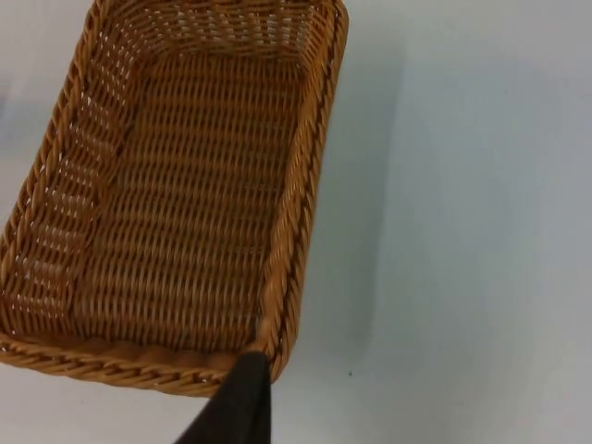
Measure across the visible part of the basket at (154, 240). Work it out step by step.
Actual size ≈ 18.8 cm
Edges: (34, 161), (314, 207)
Apparent size = √((314 − 34)² + (207 − 161)²) = 284 px
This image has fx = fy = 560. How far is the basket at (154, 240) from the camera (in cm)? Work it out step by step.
Distance = focal length × actual size ÷ apparent size = 560 × 18.8 ÷ 284 = 37.1 cm
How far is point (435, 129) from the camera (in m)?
0.441
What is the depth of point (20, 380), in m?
0.382
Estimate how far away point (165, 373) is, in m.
0.317
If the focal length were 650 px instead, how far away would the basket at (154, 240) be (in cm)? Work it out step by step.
Distance = focal length × actual size ÷ apparent size = 650 × 18.8 ÷ 284 = 43.0 cm
